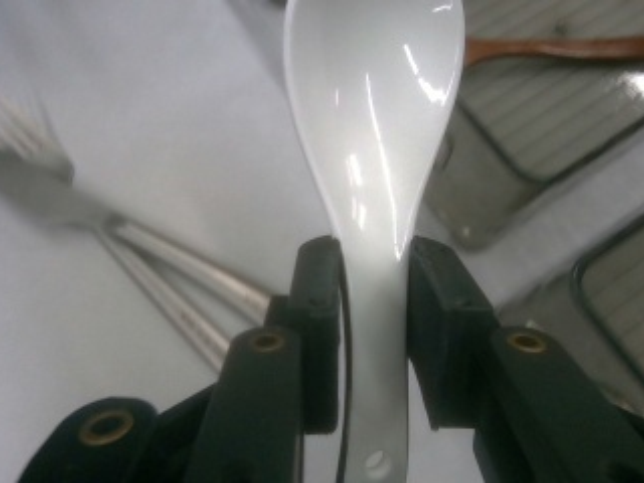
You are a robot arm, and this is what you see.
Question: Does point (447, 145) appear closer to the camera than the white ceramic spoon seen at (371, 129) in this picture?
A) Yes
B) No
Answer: B

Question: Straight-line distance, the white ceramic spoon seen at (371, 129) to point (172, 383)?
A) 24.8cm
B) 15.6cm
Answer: B

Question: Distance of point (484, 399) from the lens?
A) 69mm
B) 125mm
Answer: A

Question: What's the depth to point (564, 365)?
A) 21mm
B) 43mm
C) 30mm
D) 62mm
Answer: D

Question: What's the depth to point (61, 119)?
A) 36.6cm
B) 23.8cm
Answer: B

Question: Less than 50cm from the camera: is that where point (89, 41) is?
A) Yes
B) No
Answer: A

